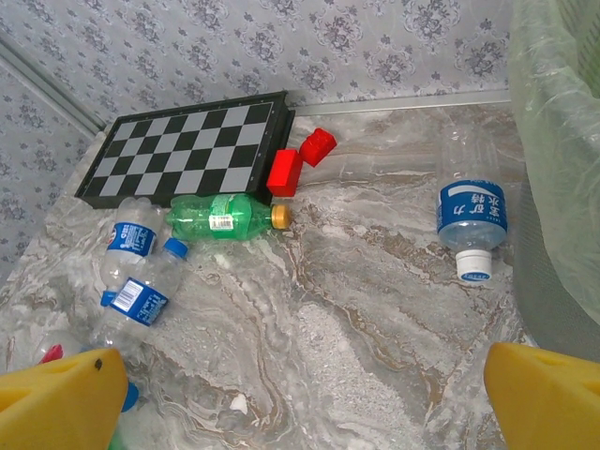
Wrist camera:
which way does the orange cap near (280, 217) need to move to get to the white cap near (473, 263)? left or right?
Right
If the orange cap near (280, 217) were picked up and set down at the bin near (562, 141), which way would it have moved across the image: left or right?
Right
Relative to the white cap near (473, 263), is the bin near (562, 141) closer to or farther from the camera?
Closer
